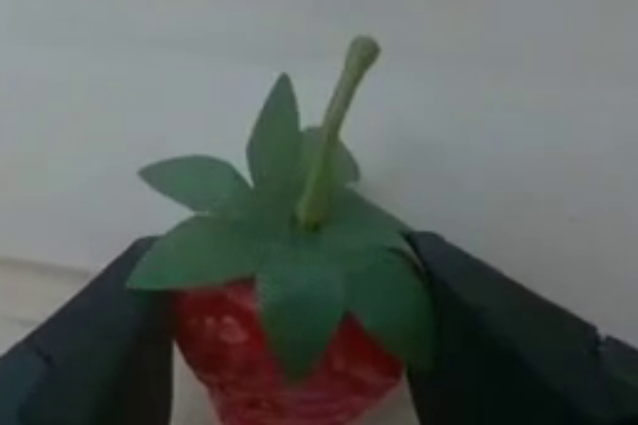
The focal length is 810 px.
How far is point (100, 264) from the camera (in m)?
0.130
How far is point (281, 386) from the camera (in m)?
0.095
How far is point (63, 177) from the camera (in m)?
0.135
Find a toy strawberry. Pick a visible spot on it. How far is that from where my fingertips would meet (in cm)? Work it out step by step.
Where the fingertips would meet: pixel (288, 265), depth ≈ 10.9 cm
Toy strawberry: pixel (301, 309), depth ≈ 9.0 cm
Ahead = object depth − fingertip depth = 9.0 − 10.9 = -1.9 cm
Right of the fingertips ≈ 0.0 cm
Down from the fingertips ≈ 0.2 cm
Total distance = √(ahead² + right² + down²) = √((-1.9)² + 0.0² + 0.2²) = 1.9 cm
